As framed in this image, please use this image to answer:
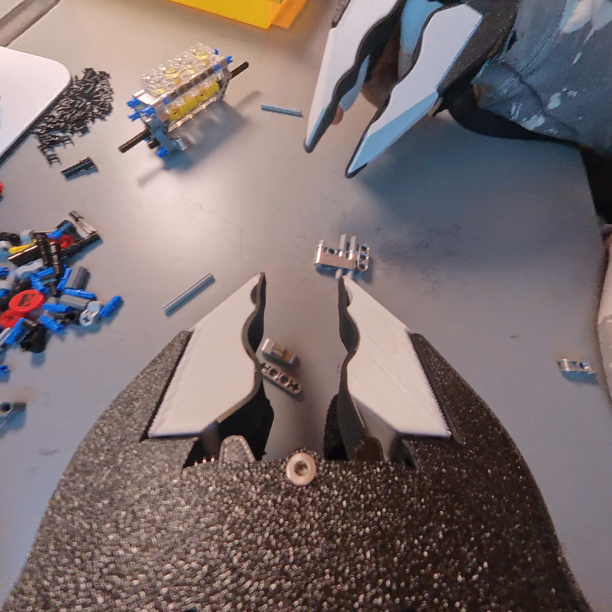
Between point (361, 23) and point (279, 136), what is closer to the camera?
point (361, 23)

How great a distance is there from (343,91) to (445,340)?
18.1 cm

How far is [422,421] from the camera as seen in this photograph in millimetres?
65

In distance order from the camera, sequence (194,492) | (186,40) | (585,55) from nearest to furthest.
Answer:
(194,492)
(585,55)
(186,40)

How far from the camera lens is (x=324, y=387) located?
0.540 ft

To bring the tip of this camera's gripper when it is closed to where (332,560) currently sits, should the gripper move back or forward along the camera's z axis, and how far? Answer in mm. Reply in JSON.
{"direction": "back", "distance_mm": 112}

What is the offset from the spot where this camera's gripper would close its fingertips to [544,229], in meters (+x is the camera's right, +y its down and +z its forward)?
(0.213, -0.054, 0.076)

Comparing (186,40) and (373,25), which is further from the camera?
(186,40)

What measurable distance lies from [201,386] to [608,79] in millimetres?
375

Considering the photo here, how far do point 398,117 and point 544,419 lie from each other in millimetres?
215

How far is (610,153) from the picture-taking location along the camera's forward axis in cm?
26.5

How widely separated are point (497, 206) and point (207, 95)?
27.7cm

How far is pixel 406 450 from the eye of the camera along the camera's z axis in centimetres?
6.1

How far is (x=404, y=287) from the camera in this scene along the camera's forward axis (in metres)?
0.196

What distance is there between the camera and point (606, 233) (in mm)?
250

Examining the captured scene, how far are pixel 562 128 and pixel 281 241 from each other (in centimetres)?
30.1

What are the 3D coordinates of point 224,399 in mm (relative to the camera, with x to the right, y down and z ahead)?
(-22, 25, 70)

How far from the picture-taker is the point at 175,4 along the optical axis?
0.974ft

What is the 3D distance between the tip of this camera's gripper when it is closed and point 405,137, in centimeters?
20.8

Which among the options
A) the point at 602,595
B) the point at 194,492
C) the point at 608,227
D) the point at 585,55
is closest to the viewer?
the point at 194,492

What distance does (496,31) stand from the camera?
14.0 centimetres

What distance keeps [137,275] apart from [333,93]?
0.575ft

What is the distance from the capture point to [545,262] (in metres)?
0.215

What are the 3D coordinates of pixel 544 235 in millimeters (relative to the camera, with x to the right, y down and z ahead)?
(210, -62, 226)

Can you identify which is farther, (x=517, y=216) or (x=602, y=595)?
(x=517, y=216)

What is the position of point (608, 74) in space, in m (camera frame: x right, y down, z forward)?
(0.245, -0.188, 0.208)

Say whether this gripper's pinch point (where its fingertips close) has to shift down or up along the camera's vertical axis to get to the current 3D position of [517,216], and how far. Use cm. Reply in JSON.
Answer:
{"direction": "up", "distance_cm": 6.6}
